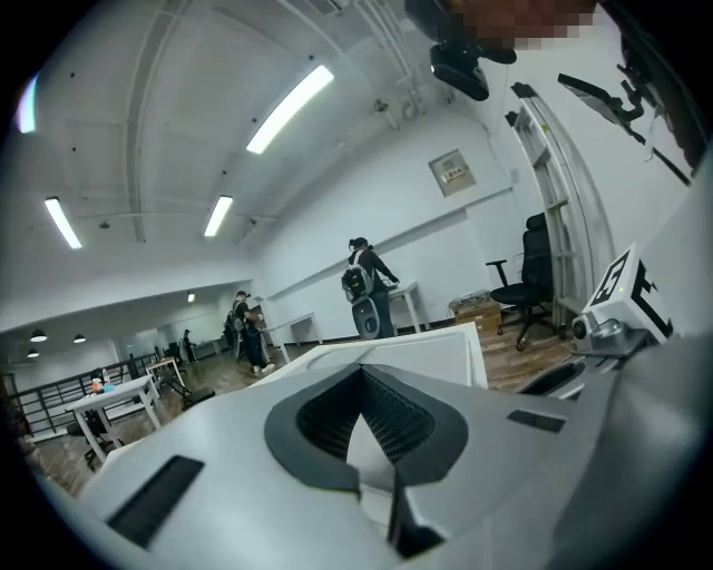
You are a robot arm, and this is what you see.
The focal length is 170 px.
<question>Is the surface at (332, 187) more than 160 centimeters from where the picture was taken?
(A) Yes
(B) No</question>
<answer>A</answer>
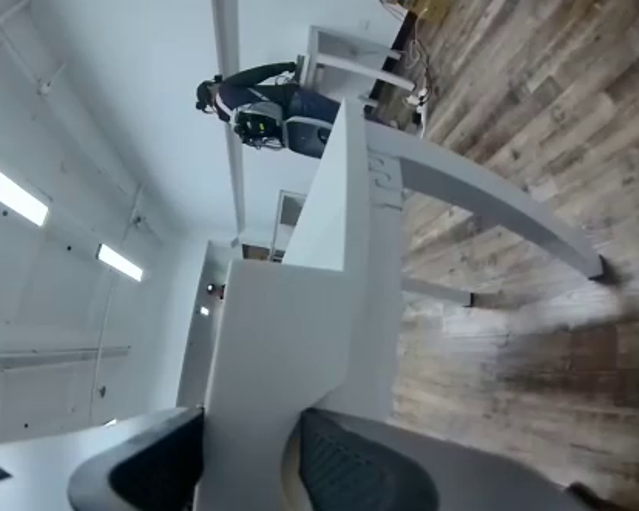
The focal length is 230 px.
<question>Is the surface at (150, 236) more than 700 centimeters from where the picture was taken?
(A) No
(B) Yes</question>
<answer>A</answer>
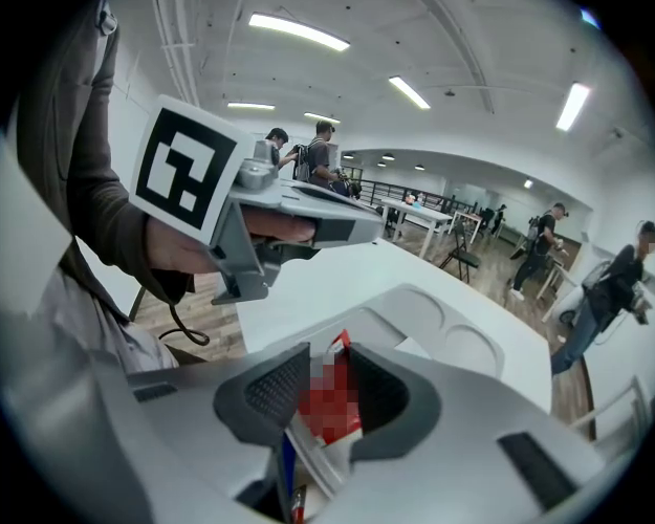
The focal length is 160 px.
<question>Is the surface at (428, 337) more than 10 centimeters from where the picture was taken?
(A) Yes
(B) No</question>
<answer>A</answer>
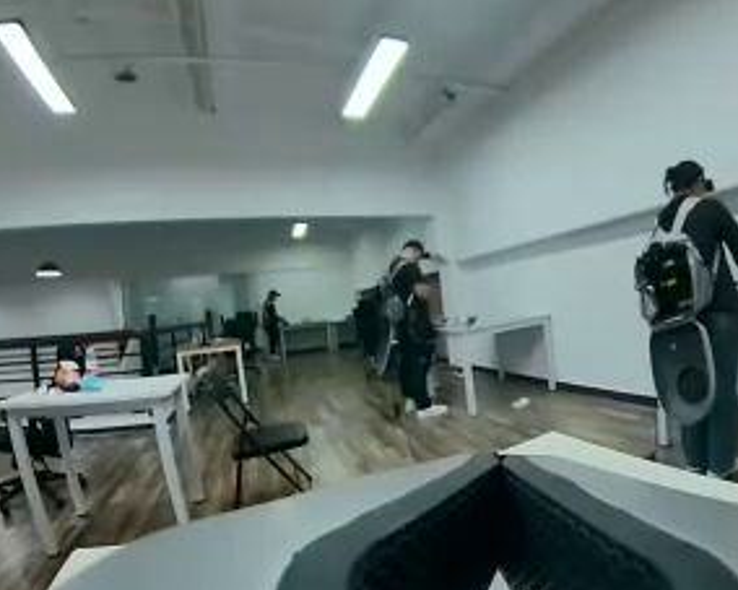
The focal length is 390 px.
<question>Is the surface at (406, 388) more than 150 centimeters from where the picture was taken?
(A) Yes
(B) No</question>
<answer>A</answer>
